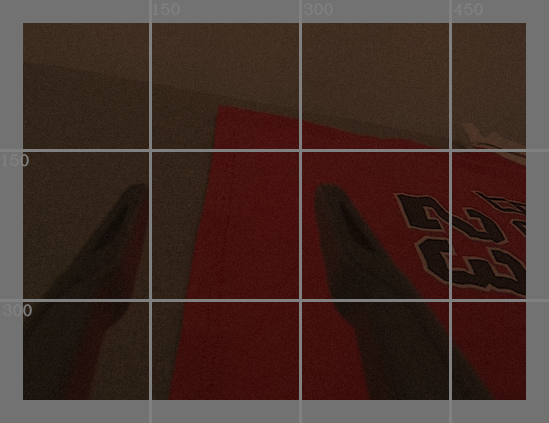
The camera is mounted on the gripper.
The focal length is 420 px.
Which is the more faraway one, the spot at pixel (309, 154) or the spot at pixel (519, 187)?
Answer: the spot at pixel (519, 187)
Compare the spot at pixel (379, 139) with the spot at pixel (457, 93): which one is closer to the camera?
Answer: the spot at pixel (379, 139)
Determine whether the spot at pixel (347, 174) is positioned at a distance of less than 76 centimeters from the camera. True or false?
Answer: true
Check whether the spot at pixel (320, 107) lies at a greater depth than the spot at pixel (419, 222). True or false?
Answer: true
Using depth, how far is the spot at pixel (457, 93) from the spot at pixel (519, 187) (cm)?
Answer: around 27.6 centimeters
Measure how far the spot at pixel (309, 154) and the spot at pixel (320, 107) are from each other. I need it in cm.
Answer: around 29.8 centimeters
